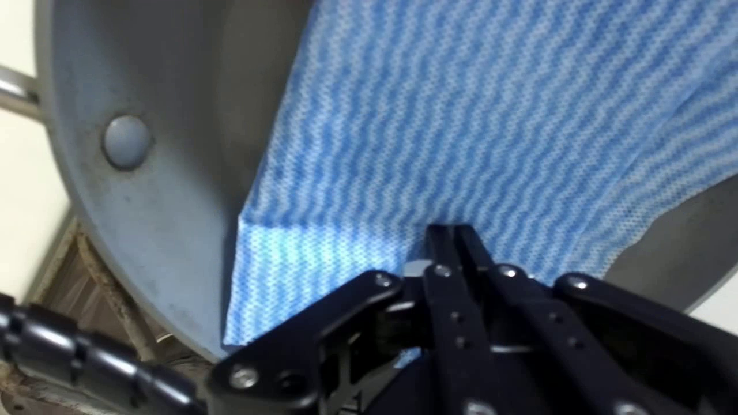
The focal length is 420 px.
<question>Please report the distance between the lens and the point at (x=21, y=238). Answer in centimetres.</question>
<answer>The point at (x=21, y=238) sits about 20.0 centimetres away.</answer>
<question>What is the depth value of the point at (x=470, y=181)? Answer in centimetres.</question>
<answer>Estimated at 14.7 centimetres.</answer>
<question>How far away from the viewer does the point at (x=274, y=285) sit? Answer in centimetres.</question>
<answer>About 15.1 centimetres.</answer>
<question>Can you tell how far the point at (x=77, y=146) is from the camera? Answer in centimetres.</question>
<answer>I'd say 10.9 centimetres.</answer>
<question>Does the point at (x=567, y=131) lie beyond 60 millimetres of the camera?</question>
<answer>Yep</answer>
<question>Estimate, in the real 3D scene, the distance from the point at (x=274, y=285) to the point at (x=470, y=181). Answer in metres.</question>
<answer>Approximately 0.078 metres.</answer>
